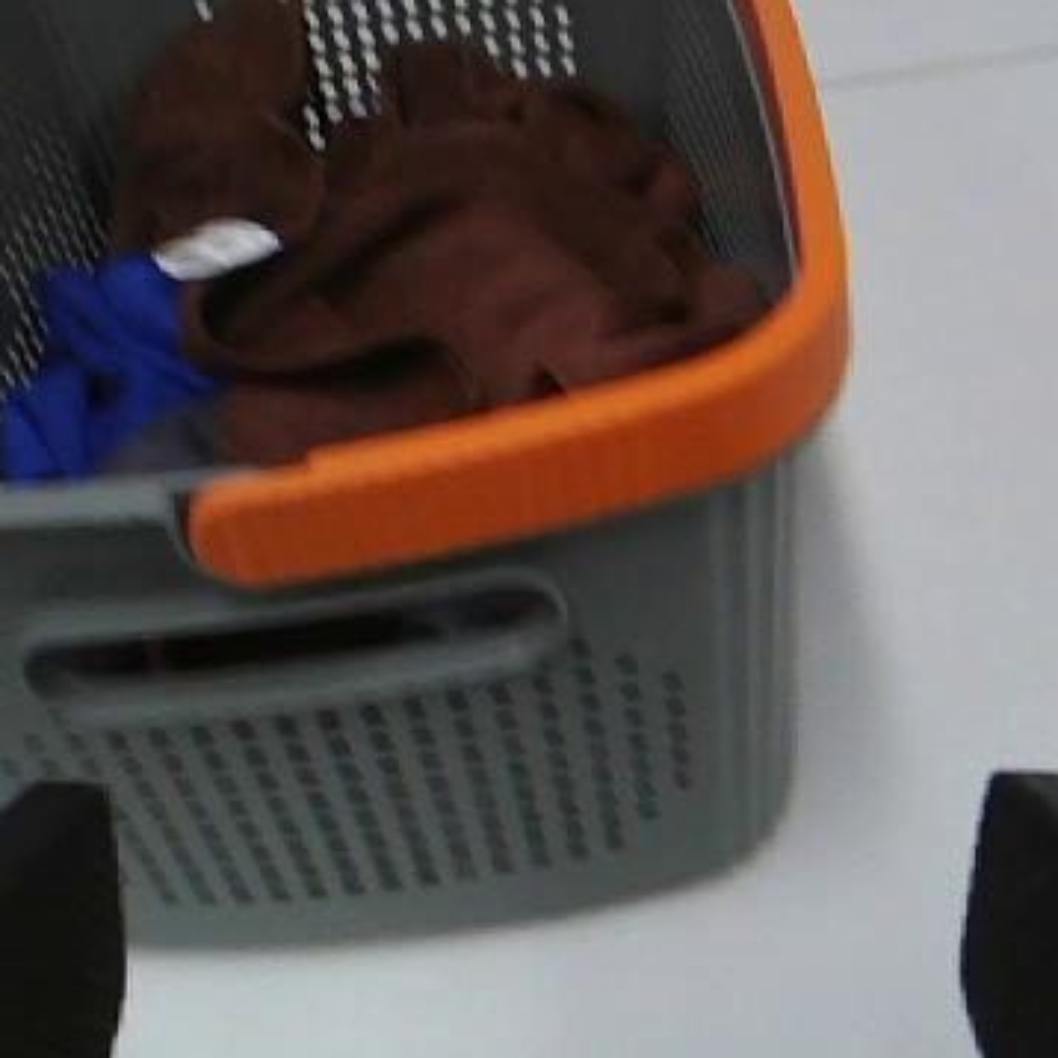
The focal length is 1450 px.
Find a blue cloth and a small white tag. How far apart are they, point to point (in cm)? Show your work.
Blue cloth: at (101, 376), depth ≈ 49.6 cm
Small white tag: at (214, 246), depth ≈ 46.7 cm
Offset in the image plane ≈ 5.9 cm
Depth offset = 49.6 − 46.7 = 2.9 cm
Distance = √(offset in the image plane² + depth offset²) = √(5.9² + 2.9²) = 6.6 cm
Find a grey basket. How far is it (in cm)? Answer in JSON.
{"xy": [489, 743], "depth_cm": 36.0}
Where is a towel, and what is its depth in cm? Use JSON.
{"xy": [456, 255], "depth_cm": 49.1}
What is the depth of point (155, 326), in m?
0.49
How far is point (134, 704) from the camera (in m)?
0.34
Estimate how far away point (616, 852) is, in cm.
40.4
